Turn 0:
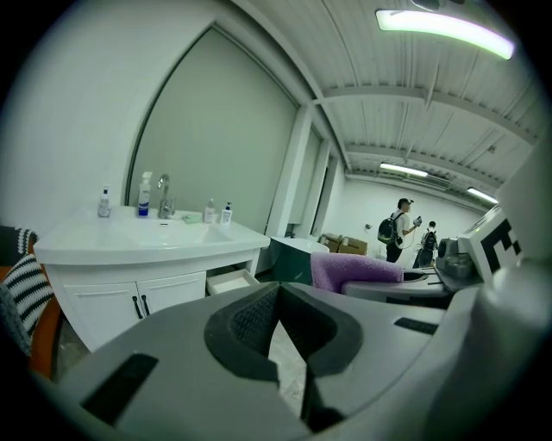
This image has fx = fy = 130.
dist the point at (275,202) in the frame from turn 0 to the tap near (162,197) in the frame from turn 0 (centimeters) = 136.7
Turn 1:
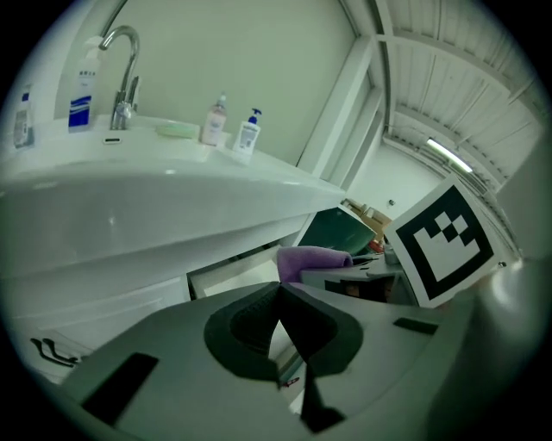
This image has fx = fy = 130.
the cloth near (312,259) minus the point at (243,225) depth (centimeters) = 5.7
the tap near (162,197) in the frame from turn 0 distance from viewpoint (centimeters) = 59.9
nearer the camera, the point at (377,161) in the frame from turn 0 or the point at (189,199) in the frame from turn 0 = point at (189,199) in the frame from turn 0
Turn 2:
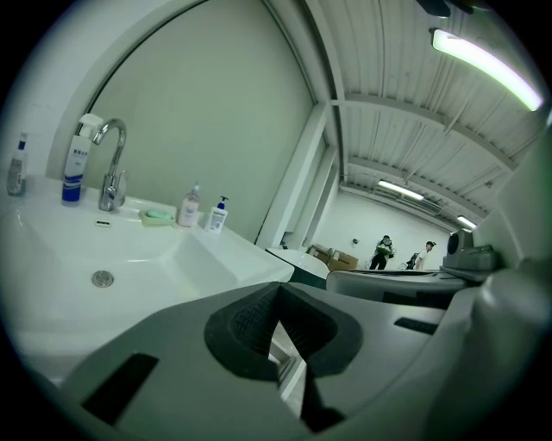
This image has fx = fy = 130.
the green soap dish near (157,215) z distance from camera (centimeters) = 34.4
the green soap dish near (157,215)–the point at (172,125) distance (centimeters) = 46.9
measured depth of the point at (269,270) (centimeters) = 38.9
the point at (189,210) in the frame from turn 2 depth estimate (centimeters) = 45.9
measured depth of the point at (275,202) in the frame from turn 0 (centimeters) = 180.4
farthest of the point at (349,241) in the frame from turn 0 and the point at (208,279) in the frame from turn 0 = point at (349,241) in the frame from turn 0
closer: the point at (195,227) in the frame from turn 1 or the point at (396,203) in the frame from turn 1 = point at (195,227) in the frame from turn 1
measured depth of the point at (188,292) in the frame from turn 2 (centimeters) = 30.4
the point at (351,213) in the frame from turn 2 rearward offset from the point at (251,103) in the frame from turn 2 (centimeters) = 318.8
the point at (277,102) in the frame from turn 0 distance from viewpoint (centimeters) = 128.8
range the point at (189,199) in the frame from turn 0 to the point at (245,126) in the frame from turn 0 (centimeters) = 88.0
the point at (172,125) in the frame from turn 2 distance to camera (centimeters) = 44.2
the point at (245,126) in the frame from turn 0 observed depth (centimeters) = 110.7
